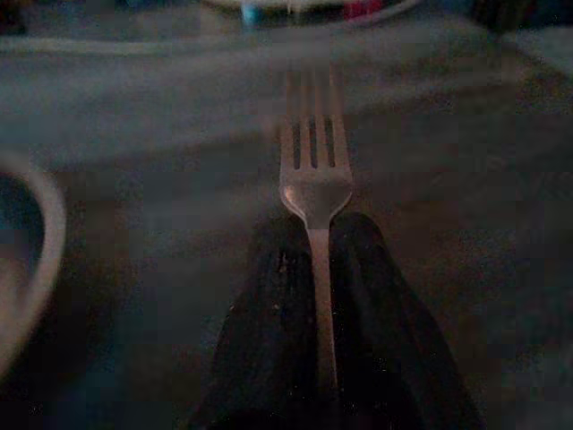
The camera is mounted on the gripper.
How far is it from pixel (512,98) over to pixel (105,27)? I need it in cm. 31.1 cm
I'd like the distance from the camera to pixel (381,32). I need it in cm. 27.6 cm
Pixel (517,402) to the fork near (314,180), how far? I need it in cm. 8.0 cm
